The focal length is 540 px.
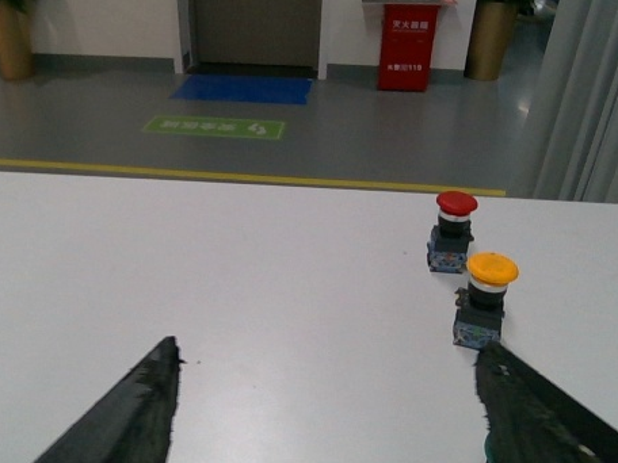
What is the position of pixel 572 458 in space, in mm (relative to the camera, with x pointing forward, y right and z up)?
(74, 35, -31)

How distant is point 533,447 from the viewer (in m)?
0.083

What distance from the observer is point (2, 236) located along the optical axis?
1.829 ft

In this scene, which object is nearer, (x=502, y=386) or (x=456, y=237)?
(x=502, y=386)

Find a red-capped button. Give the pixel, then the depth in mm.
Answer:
(453,229), 510 mm

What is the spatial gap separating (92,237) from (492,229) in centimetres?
43.7

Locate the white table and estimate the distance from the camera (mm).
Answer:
(248,295), 490 mm

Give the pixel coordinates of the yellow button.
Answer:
(489, 295)

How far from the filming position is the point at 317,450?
35.2 cm

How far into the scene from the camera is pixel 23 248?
0.539 m

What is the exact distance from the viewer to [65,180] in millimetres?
675

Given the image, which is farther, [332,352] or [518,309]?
[518,309]

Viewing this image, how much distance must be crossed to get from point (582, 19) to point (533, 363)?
105.8 cm

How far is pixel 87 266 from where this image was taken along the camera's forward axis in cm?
51.8

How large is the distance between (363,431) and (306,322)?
11.7cm

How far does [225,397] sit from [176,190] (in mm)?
342

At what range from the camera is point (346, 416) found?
376 millimetres

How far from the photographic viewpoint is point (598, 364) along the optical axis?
43.7cm

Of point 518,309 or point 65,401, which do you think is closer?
point 65,401

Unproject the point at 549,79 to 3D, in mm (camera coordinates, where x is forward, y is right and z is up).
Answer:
(1367, 593, 377)
